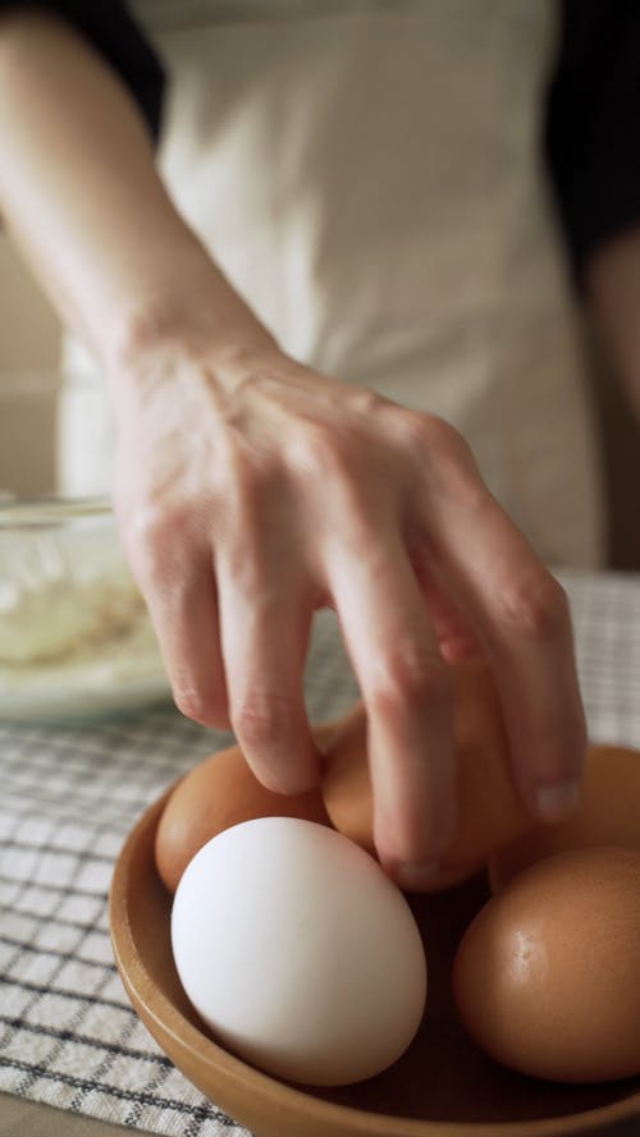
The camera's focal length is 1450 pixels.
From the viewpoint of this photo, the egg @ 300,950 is 285 mm away.
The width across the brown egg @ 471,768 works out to 47 mm.
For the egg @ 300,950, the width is 46 mm.
